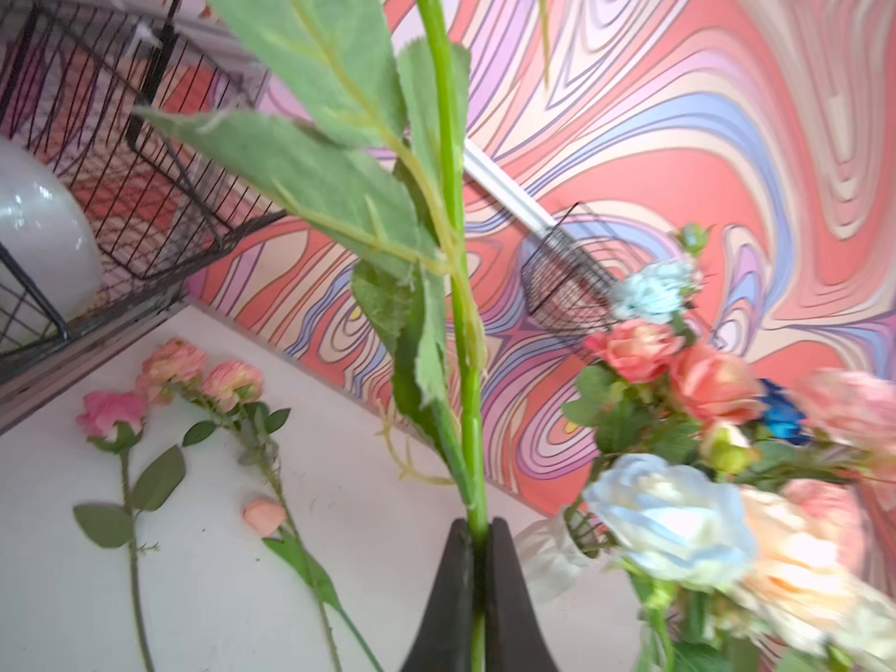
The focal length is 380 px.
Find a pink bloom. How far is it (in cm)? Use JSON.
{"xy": [636, 348], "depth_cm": 35.4}
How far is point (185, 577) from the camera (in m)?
0.389
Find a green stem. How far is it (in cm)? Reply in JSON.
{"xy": [125, 465], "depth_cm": 41.4}
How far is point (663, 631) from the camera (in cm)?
22.4
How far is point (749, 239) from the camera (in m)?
0.623
